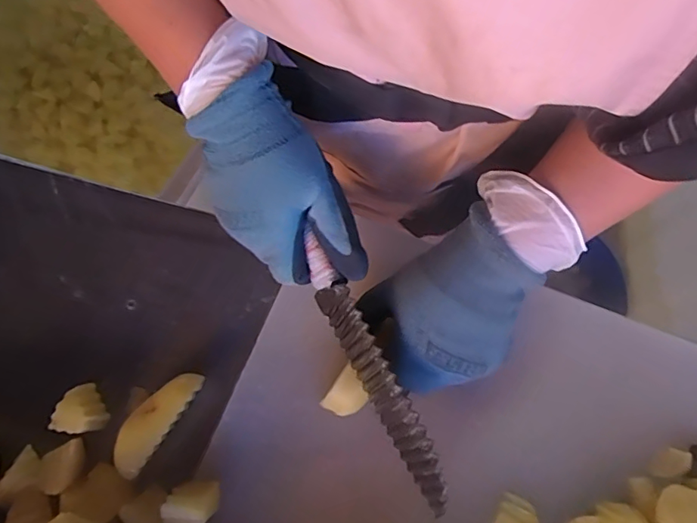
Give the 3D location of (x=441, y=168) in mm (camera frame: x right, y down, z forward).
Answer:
(67, -66, 351)

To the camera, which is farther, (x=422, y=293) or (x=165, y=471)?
(x=165, y=471)

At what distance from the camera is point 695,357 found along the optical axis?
1.191ft

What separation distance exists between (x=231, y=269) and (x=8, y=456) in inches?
7.61

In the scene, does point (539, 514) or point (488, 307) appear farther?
point (539, 514)

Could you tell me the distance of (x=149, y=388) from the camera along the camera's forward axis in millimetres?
350

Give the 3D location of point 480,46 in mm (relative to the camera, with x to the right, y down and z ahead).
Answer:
(46, -75, 170)

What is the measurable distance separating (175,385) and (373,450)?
0.14m

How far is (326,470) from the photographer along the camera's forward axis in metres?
0.33

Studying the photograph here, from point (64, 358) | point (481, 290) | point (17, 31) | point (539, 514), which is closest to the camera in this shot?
point (481, 290)

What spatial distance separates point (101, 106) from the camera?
79.0 cm

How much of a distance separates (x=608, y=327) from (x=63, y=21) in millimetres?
954

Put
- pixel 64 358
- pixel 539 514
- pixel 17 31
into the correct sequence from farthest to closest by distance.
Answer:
pixel 17 31 > pixel 64 358 > pixel 539 514

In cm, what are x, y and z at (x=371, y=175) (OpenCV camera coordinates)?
(1.8, -6.8, 38.8)

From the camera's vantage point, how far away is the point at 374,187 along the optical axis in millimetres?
405

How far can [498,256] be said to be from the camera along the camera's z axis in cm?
27.2

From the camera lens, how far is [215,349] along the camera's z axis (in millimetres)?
364

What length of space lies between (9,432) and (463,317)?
0.32m

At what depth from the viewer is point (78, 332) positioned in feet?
1.20

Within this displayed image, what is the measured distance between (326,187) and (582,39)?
15.4 centimetres

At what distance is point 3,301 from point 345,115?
0.29 metres

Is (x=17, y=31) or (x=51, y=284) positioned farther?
(x=17, y=31)

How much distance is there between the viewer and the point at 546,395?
0.35m
